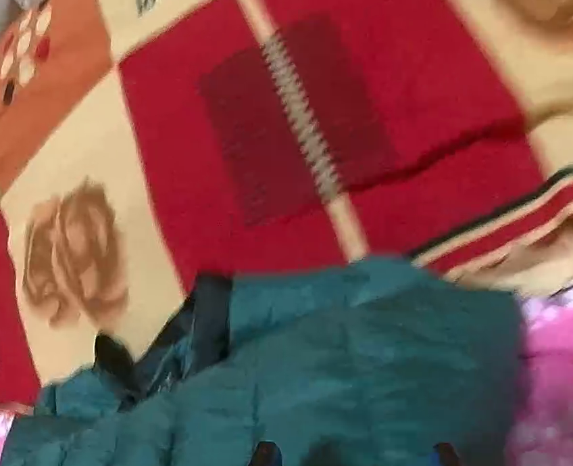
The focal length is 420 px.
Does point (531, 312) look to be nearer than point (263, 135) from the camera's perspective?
Yes

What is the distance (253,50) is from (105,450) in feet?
0.975

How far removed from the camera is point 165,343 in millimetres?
328

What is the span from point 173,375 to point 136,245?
0.115m

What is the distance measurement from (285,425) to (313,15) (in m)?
0.277

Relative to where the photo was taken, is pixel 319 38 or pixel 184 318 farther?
pixel 184 318

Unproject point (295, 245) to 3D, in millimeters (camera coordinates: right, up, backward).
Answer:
(6, -9, -291)

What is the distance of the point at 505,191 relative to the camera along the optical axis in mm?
230

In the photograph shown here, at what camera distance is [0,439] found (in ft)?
1.593

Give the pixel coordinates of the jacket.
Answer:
(274, 377)

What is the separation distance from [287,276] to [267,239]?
3.4 centimetres

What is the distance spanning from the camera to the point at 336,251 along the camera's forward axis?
0.279 m

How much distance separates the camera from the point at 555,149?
0.215 meters

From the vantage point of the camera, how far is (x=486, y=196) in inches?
9.28

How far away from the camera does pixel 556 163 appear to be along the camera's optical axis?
21.5 centimetres

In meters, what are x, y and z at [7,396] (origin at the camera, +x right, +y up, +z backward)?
(-0.397, -0.188, -0.453)

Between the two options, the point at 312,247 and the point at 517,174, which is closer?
the point at 517,174

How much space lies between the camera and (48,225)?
1.364 ft
